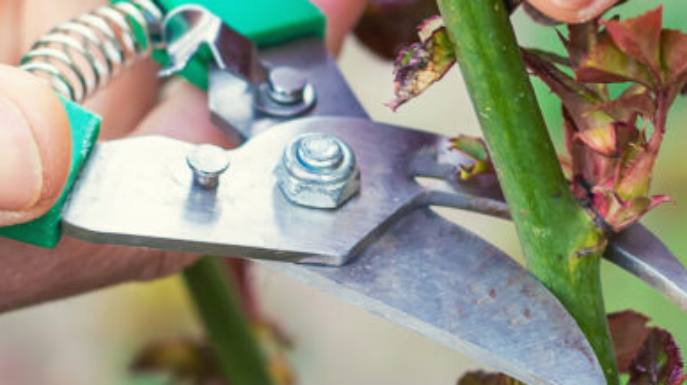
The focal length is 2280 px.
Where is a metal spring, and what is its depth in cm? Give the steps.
Position in the image: (94, 47)
Opposite edges: (25, 70), (160, 15)
Apparent size = √((160 - 25)² + (70 - 15)²) = 146 px
Actual size ≈ 2.1 cm
Depth = focal length · actual size / apparent size = 2280 · 2.1 / 146 = 32.8 cm
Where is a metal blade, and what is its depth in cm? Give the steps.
Position in the image: (464, 304)
Opposite edges: (261, 263), (602, 371)
Apparent size = √((602 - 261)² + (371 - 263)²) = 358 px
Actual size ≈ 4.6 cm
Depth = focal length · actual size / apparent size = 2280 · 4.6 / 358 = 29.3 cm
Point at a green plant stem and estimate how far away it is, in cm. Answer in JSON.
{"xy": [483, 25], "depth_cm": 26.9}
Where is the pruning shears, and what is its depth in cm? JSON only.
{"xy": [251, 78], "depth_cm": 33.5}
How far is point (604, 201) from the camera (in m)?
0.273
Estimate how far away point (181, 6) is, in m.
0.342
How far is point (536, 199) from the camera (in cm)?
27.3
